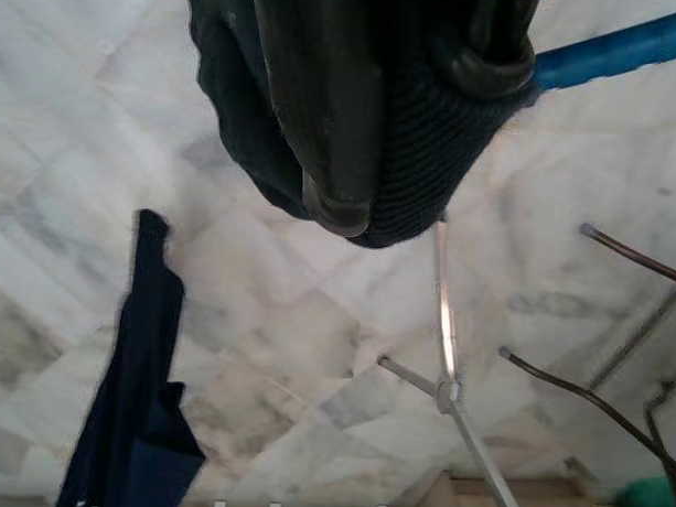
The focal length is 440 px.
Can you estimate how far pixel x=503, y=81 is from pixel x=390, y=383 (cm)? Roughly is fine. approximately 121 cm
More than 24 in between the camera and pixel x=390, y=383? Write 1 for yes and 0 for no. 1
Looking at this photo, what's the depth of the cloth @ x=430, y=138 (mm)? approximately 71 mm
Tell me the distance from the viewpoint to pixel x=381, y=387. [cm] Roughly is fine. approximately 122 cm
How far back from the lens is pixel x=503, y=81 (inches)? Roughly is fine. approximately 3 in
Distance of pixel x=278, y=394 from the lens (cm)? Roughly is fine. approximately 119 cm
